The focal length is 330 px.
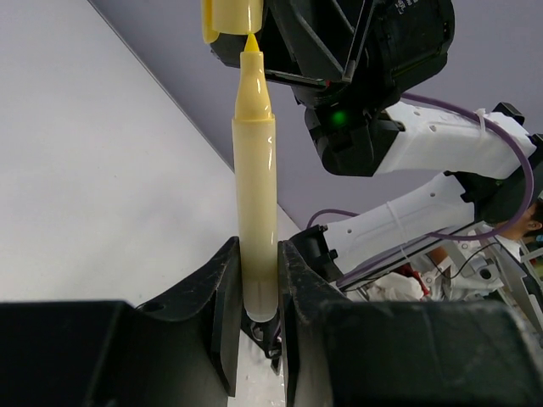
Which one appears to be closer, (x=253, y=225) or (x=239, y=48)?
(x=253, y=225)

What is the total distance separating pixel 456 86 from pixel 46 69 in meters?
0.68

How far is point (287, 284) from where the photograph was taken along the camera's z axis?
9.3 centimetres

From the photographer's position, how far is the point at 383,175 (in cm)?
73.8

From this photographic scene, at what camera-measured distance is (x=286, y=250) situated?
0.12 m

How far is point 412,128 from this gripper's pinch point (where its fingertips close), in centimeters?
22.7

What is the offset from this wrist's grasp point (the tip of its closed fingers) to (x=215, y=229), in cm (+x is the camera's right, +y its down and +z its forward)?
(-9.0, 1.8, 39.4)

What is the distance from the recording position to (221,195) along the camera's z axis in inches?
24.52

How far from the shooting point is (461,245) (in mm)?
848

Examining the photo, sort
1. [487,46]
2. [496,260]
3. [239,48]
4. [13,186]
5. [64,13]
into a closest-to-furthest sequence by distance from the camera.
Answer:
[239,48] < [13,186] < [64,13] < [487,46] < [496,260]

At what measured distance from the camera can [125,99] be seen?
53.2 cm

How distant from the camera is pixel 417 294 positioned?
1.08 m

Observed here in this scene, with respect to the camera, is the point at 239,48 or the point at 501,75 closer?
the point at 239,48

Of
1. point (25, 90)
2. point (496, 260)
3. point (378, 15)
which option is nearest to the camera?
point (378, 15)

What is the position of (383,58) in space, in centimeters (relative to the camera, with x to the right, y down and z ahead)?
(7.9, -10.9, 23.8)

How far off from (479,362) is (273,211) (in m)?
0.09

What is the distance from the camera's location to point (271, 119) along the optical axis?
10.5 centimetres

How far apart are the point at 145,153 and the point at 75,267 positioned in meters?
0.23

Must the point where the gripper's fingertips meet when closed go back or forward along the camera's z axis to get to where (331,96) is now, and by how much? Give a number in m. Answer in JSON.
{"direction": "forward", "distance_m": 0.114}

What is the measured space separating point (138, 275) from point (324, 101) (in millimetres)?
273

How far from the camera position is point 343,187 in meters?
0.76

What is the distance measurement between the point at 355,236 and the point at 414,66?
26.1 cm

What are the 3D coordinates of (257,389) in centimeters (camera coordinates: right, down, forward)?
(-2.0, 22.4, 40.8)

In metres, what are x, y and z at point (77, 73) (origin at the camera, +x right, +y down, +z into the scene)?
(-0.281, -0.193, 0.470)

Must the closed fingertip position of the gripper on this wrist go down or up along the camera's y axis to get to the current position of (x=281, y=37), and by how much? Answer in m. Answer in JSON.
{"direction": "up", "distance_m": 0.105}

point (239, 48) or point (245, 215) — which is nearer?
point (245, 215)

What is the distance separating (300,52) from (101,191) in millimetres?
337
